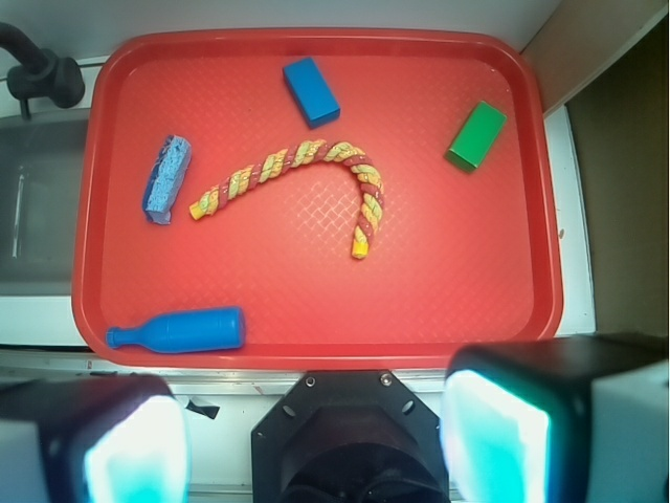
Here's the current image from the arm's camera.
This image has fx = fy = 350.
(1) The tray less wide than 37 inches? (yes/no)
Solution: yes
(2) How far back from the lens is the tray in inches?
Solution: approximately 11.1 inches
